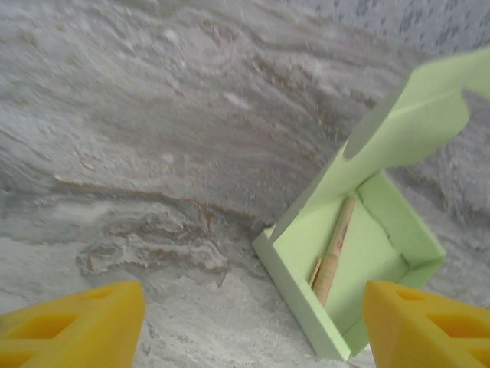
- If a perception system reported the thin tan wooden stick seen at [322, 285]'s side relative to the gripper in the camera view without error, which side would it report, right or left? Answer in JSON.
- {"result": "right"}
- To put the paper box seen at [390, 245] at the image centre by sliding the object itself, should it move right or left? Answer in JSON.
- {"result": "left"}
